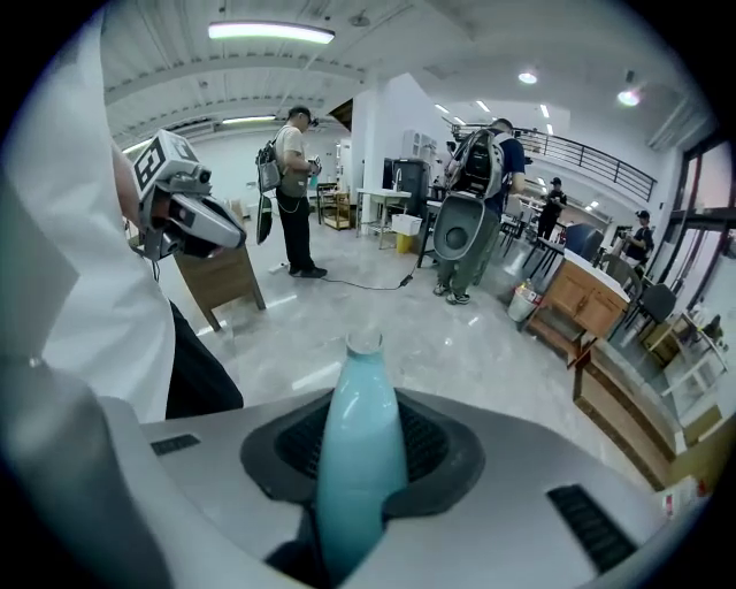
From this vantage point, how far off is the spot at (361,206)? Approximately 305 cm
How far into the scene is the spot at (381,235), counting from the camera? Approximately 249 cm
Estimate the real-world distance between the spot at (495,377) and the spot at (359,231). Approximately 301 cm
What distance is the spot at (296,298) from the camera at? Approximately 153 cm
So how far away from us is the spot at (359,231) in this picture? Approximately 317 cm
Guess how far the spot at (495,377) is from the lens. Approximately 95 cm
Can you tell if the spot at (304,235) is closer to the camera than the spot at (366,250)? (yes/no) Yes
